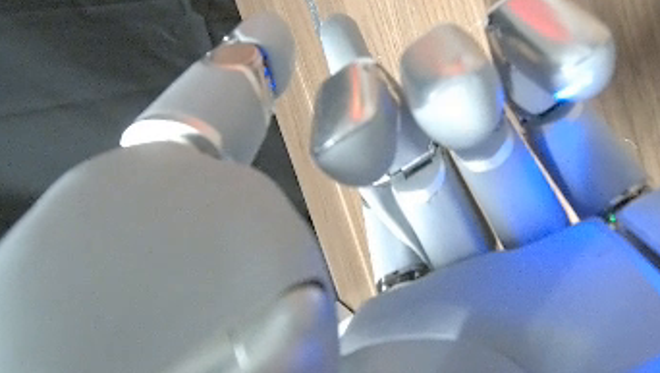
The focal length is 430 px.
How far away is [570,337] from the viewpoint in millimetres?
58

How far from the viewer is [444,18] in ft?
0.778

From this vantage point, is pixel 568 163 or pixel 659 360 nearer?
pixel 659 360

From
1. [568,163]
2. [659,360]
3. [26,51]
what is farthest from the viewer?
[26,51]

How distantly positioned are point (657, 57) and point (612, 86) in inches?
0.85

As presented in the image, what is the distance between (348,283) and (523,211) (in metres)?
0.539

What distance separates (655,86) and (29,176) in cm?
63.8

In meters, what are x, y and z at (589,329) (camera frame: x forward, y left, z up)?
(0.057, -0.037, -0.019)

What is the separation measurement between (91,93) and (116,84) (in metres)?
0.028

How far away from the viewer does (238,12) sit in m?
0.642

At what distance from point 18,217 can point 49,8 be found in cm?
22.6

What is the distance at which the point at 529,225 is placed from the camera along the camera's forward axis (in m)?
0.086

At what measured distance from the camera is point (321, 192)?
0.589 meters

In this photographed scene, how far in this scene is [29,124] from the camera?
58.1 cm

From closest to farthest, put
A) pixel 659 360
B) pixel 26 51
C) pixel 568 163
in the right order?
pixel 659 360 < pixel 568 163 < pixel 26 51

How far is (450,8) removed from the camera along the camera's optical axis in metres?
0.229

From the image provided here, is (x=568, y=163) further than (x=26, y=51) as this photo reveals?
No

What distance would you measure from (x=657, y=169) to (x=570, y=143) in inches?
3.97

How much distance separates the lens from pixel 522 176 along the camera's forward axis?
8.6 cm

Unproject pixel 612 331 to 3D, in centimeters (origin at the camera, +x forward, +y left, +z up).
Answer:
(5.5, -4.0, -1.9)

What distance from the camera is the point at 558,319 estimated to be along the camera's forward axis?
2.36 inches

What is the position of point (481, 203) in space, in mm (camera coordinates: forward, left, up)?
(92, -34, -4)
